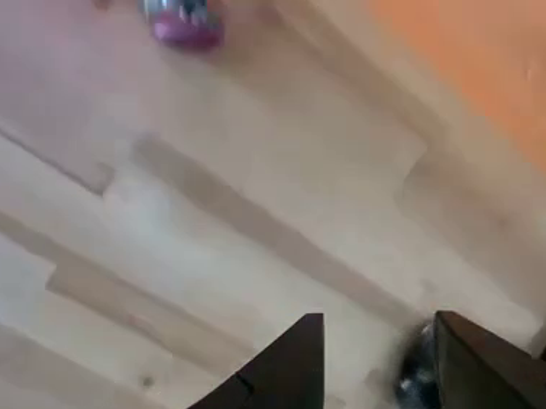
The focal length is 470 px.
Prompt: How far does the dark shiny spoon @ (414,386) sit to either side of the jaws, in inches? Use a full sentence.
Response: Measured sideways from the fingers, the position of the dark shiny spoon @ (414,386) is 1.4 in to the right.

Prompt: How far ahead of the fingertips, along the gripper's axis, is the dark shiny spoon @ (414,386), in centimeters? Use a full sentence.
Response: Depth-wise, along the approach, the dark shiny spoon @ (414,386) lies in front of the fingers by 15.9 cm.

